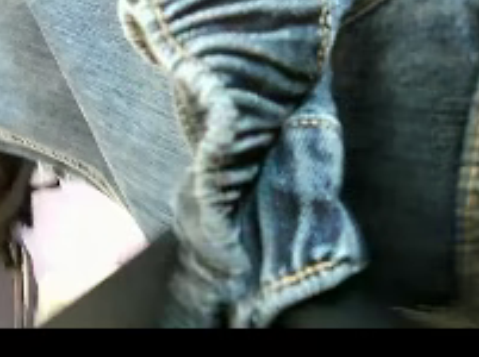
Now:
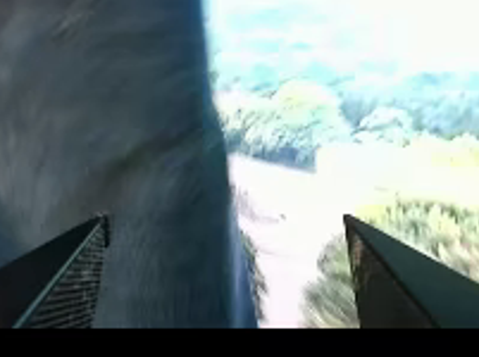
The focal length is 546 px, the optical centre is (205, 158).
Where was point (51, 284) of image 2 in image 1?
on the gripper
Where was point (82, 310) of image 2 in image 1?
on the gripper
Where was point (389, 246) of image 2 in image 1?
on the gripper
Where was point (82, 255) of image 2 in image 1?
on the gripper
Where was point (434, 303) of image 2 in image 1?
on the gripper
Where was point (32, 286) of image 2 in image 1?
on the gripper
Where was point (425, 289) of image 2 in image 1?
on the gripper
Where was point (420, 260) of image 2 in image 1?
on the gripper
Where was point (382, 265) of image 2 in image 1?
on the gripper
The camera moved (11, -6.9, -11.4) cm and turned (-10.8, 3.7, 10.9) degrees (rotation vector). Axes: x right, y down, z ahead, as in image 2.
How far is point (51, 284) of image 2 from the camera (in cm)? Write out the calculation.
In image 1: it moves with the camera, so can't triangulate
Estimated depth ≈ 11.7 cm
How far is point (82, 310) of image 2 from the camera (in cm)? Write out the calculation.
In image 1: it moves with the camera, so can't triangulate
Estimated depth ≈ 12.8 cm
